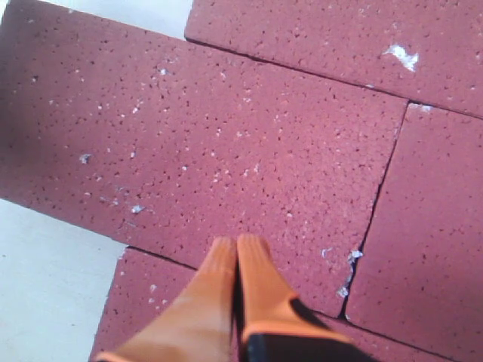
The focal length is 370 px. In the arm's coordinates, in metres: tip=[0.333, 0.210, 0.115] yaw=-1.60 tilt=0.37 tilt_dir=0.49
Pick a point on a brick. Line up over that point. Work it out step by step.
Brick: at (226, 143)
Spot straight below the gripper: (265, 218)
Offset right in the picture ~ -0.022 m
Offset up in the picture ~ 0.040 m
Picture right, in the arm's axes = (cos(yaw), sin(yaw)) = (cos(-1.60), sin(-1.60)) = (-0.029, -1.000)
Picture up, in the arm's axes = (-sin(yaw), cos(yaw)) = (1.000, -0.029)
Move = offset right * picture right + offset up * picture up = -0.022 * (-0.029, -1.000) + 0.040 * (1.000, -0.029) = (0.041, 0.021) m
New position = tip + move = (0.333, 0.210) + (0.041, 0.021) = (0.374, 0.231) m
Distance to move = sqrt(0.041**2 + 0.021**2) = 0.046 m
Lined up before the move (within 0.02 m)? 0.046 >= 0.02, so no
